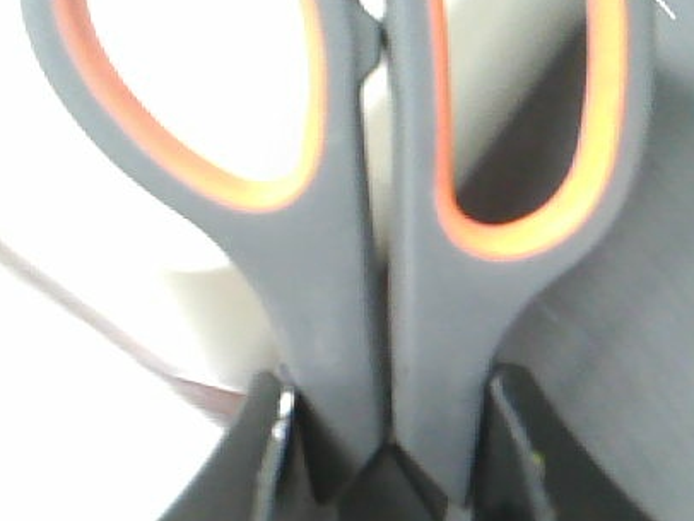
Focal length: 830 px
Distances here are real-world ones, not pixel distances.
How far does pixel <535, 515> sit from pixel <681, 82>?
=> 0.457 m.
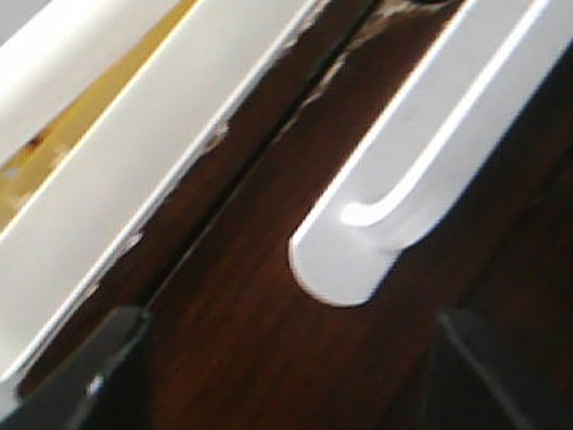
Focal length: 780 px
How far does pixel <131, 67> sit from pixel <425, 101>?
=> 0.088 m.
